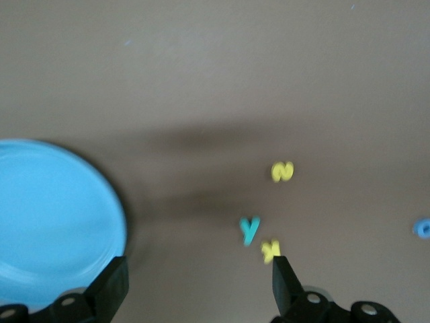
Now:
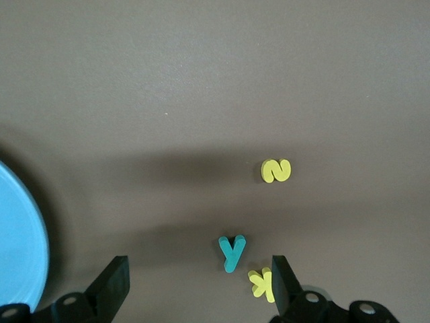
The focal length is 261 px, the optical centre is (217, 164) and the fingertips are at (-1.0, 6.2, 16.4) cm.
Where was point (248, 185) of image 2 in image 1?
[262, 181]
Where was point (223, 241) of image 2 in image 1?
[243, 221]
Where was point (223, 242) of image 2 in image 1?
[243, 223]
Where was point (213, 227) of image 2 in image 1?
[235, 208]
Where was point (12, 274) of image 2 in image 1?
[94, 241]
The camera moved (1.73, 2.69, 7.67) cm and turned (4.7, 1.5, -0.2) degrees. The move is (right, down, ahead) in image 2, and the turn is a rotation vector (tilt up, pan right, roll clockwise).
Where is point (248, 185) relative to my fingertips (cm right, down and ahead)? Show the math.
Same point in image 1: (262, 181)
Lens distortion: small
Without the rotation = (262, 181) rotated by (-4.7, -1.5, 0.2) degrees = (255, 203)
Disparity in y = 203 − 185 = 18 px
Pixels from centre = 203 − 164 = 39 px
Depth = (focal length × move down − pixels from centre × move ahead) ÷ disparity = (261 × 2.69 − 39 × 7.67) ÷ 18 = (702.09 − 299.13) ÷ 18 = 402.96 ÷ 18 = 22.4 cm
Right of the camera = (x − centre x) × depth ÷ focal length = (248 − 217) × 22.4 ÷ 261 = 2.7 cm
Down from the camera = (y − centre y) × depth ÷ focal length = (185 − 164) × 22.4 ÷ 261 = 1.8 cm
From the fingertips = (right, down, depth) − fingertips = (2.7, 1.8, 22.4) − (-1.0, 6.2, 16.4) = (3.7, -4.4, 6.0) cm
Between the fingers? no
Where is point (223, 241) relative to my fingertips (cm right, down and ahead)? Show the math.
Same point in image 1: (243, 221)
Lens distortion: small
Without the rotation = (243, 221) rotated by (-4.7, -1.5, 0.2) degrees = (236, 244)
Disparity in x = 236 − 223 = 13 px
Pixels from centre = 236 − 217 = 19 px
Depth = (focal length × move right − pixels from centre × move ahead) ÷ disparity = (261 × 1.73 − 19 × 7.67) ÷ 13 = (451.53 − 145.73) ÷ 13 = 305.8 ÷ 13 = 23.5 cm
Right of the camera = (x − centre x) × depth ÷ focal length = (223 − 217) × 23.5 ÷ 261 = 0.5 cm
Down from the camera = (y − centre y) × depth ÷ focal length = (241 − 164) × 23.5 ÷ 261 = 6.9 cm
From the fingertips = (right, down, depth) − fingertips = (0.5, 6.9, 23.5) − (-1.0, 6.2, 16.4) = (1.5, 0.7, 7.1) cm
Between the fingers? no
